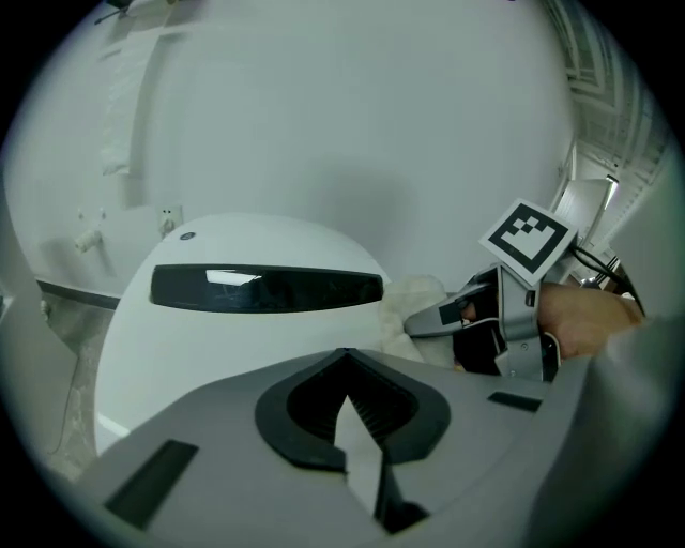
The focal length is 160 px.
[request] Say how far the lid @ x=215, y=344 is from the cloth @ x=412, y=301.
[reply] Around 0.214 m.
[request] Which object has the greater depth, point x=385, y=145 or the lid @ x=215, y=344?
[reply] Point x=385, y=145.
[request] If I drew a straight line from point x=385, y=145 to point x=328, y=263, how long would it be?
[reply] Around 0.383 m.
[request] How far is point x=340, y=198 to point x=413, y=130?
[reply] Around 0.291 m.
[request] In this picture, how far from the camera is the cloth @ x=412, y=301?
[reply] Around 0.190 m.
